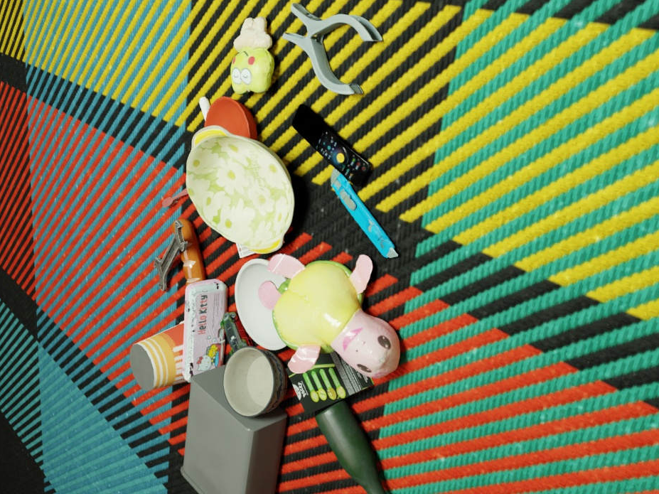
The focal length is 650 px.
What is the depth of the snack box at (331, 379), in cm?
100.1
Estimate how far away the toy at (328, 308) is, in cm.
92.3
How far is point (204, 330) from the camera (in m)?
1.18
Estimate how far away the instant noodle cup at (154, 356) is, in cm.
128.2
